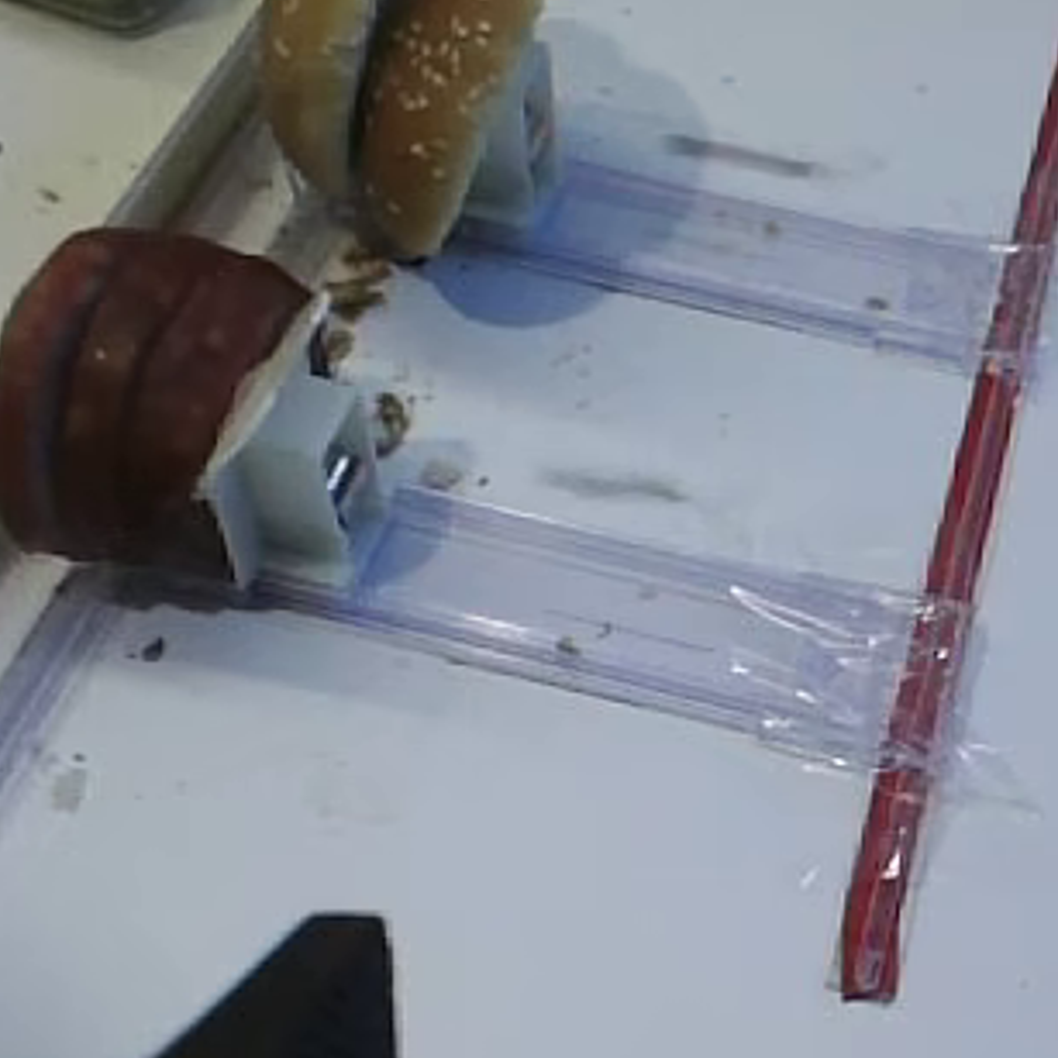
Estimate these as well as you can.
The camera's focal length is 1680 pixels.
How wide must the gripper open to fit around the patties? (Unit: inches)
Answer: 1.6 inches.
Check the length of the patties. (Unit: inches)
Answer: 2.4 inches.
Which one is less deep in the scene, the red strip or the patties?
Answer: The patties.
